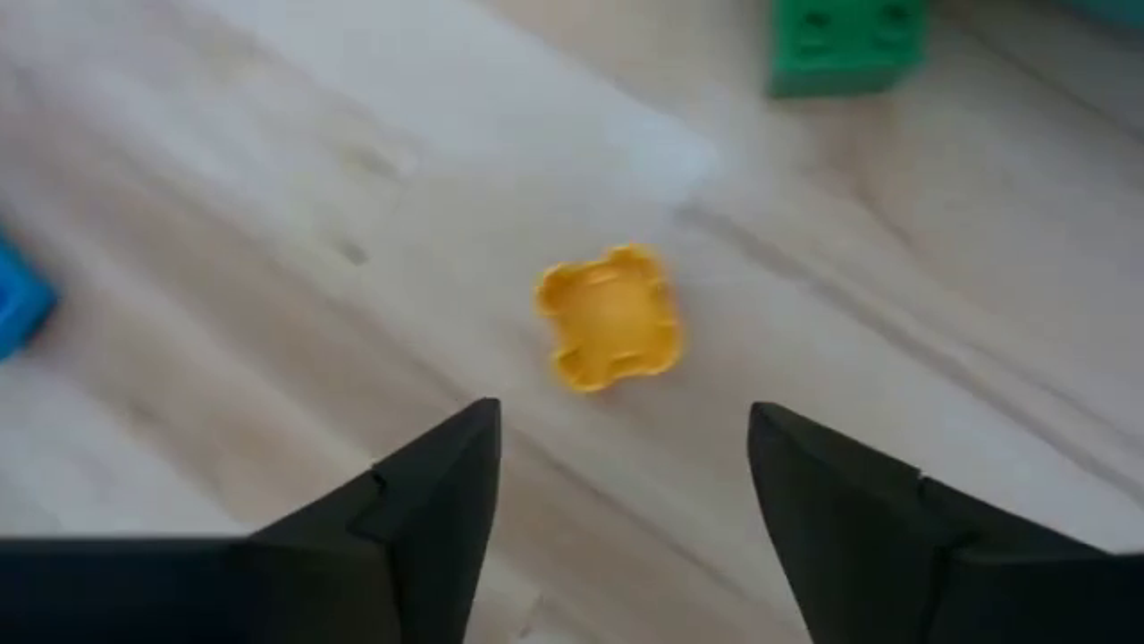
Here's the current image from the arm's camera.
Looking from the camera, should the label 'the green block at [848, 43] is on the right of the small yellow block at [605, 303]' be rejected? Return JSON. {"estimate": "no"}
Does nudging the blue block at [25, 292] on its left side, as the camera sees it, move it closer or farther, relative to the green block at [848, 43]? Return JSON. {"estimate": "closer"}
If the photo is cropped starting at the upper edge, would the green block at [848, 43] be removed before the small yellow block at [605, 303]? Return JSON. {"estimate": "yes"}
